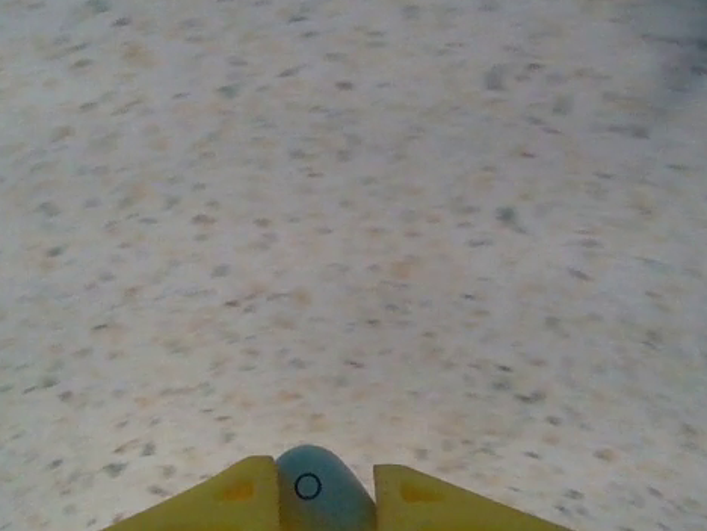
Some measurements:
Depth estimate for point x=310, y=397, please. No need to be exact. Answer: Around 14 centimetres.
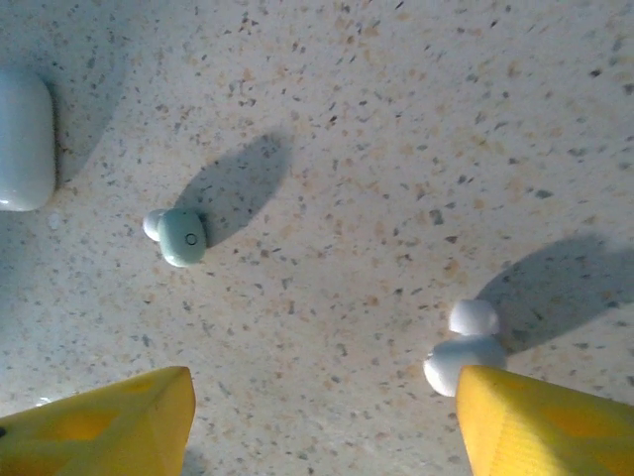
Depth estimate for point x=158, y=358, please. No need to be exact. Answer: Around 16 centimetres.
